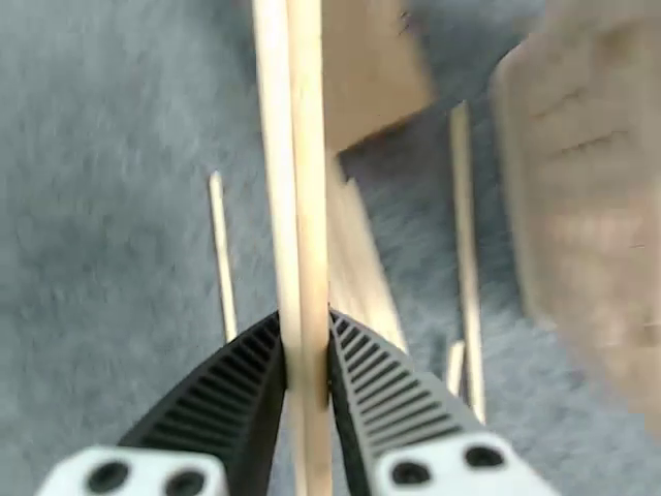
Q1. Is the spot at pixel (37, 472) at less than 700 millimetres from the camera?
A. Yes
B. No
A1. A. Yes

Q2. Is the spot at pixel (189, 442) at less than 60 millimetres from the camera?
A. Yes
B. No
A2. B. No

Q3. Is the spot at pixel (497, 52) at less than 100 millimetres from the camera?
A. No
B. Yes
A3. A. No

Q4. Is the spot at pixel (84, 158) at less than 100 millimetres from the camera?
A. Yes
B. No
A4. B. No

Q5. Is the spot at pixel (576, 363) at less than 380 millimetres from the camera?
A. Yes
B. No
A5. A. Yes

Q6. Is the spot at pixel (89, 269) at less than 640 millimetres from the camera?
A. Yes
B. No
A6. A. Yes

